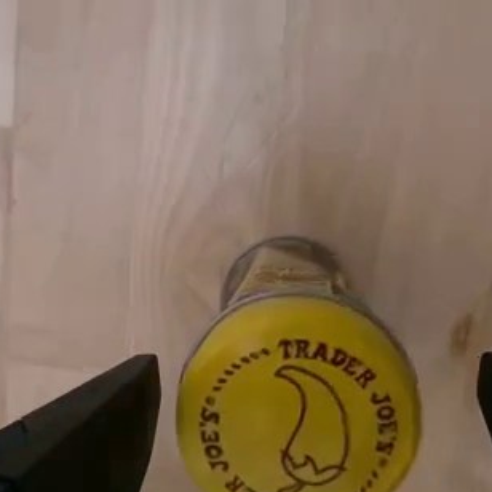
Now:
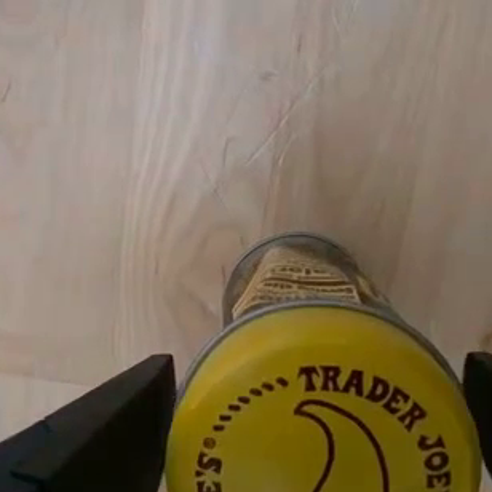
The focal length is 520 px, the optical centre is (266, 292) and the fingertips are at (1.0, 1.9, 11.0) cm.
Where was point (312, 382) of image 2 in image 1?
[288, 352]
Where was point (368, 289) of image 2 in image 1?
[342, 283]
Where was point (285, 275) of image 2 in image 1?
[272, 272]
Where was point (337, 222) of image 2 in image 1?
[322, 227]
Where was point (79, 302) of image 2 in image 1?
[92, 298]
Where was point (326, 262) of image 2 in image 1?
[309, 261]
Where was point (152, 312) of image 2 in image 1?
[158, 305]
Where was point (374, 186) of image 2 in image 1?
[354, 195]
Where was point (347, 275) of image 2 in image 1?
[327, 271]
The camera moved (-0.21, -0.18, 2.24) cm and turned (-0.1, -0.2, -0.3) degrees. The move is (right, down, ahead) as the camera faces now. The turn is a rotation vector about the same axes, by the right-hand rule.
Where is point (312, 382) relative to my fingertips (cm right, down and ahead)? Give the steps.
Match in image 1: (288, 352)
Lens distortion: small
Without the rotation = (288, 352) rotated by (0.1, 0.2, 0.3) degrees = (290, 351)
Disparity in y = 351 - 382 = -31 px
Pixels from centre = 351 - 292 = 59 px
Depth = (focal length * move down - pixels from centre * move ahead) / disparity = (520 * (-0.18) - 59 * 2.24) / (-31) = (-93.6 - 132.16) / (-31) = -225.76 / (-31) = 7.3 cm
Right of the camera = (x - centre x) * depth / focal length = (312 - 266) * 7.3 / 520 = 0.6 cm
Down from the camera = (y - centre y) * depth / focal length = (382 - 292) * 7.3 / 520 = 1.3 cm
From the fingertips = (right, down, depth) - fingertips = (0.6, 1.3, 7.3) - (1.0, 1.9, 11.0) = (-0.4, -0.6, -3.7) cm
Is that point where the fingertips would close? no
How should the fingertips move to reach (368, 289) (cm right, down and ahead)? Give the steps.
Match in image 1: (342, 283)
Lens distortion: small
Without the rotation = (342, 283) rotated by (0.1, 0.2, 0.3) degrees = (344, 282)
Disparity in x = 344 - 368 = -24 px
Pixels from centre = 344 - 266 = 78 px
Depth = (focal length * move right - pixels from centre * move ahead) / disparity = (520 * (-0.21) - 78 * 2.24) / (-24) = (-109.2 - 174.72) / (-24) = -283.92 / (-24) = 11.8 cm
Right of the camera = (x - centre x) * depth / focal length = (368 - 266) * 11.8 / 520 = 2.3 cm
Down from the camera = (y - centre y) * depth / focal length = (289 - 292) * 11.8 / 520 = -0.1 cm
From the fingertips = (right, down, depth) - fingertips = (2.3, -0.1, 11.8) - (1.0, 1.9, 11.0) = (1.3, -2.0, 0.8) cm
Is that point where the fingertips would close? maybe
